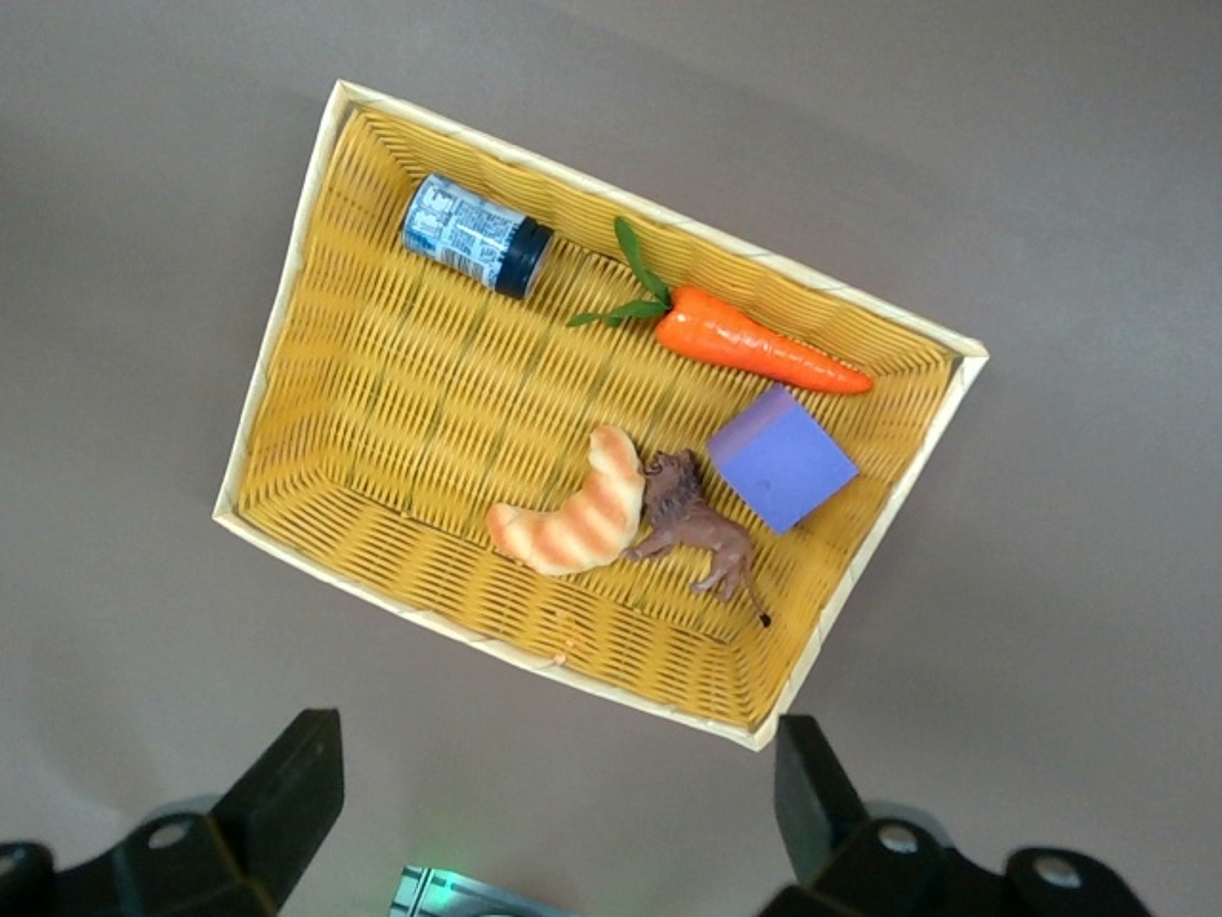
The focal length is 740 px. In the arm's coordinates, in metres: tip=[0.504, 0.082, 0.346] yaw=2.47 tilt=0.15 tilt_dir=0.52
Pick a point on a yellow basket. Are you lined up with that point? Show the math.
Yellow basket: at (571, 661)
Going straight down, the gripper lands at: (622, 423)
Gap right in the picture ≈ -0.032 m
Gap up in the picture ≈ -0.144 m
Picture right, in the arm's axes = (cos(yaw), sin(yaw)) = (cos(2.47), sin(2.47)) = (-0.783, 0.622)
Picture up, in the arm's axes = (-sin(yaw), cos(yaw)) = (-0.622, -0.783)
Move = gap right * picture right + gap up * picture up = -0.032 * (-0.783, 0.622) + (-0.144) * (-0.622, -0.783) = (0.115, 0.093) m
Target = tip + move = (0.504, 0.082) + (0.115, 0.093) = (0.619, 0.175) m
Length of the move = sqrt(0.115^2 + 0.093^2) = 0.148 m
Lined up (within 0.02 m)? 0.148 >= 0.02, so no
